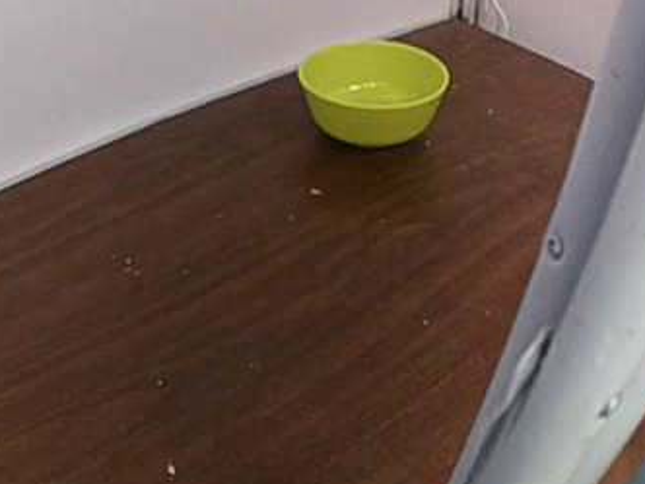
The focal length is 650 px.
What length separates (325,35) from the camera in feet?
2.098

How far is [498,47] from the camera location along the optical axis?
0.643 m

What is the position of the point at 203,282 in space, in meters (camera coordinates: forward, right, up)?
(0.388, -0.072, -0.024)

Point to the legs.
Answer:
(611, 350)

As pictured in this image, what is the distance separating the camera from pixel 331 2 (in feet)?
2.042

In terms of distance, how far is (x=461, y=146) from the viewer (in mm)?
498

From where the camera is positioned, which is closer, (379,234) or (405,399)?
(405,399)

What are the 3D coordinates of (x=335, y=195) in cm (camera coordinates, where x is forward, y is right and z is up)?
(45.0, 0.9, 3.2)

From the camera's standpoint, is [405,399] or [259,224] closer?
[405,399]

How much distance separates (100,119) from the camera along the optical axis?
0.528 meters

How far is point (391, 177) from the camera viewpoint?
18.36 inches

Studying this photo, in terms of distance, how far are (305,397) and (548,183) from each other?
0.255m

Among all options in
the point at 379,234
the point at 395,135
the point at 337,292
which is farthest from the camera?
the point at 395,135

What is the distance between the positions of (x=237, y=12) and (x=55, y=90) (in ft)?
0.586

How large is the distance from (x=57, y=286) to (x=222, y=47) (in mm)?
285

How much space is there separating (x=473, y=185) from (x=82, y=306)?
27.7 cm

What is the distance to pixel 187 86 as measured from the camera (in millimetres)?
568

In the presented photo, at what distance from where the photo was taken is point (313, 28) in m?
0.626
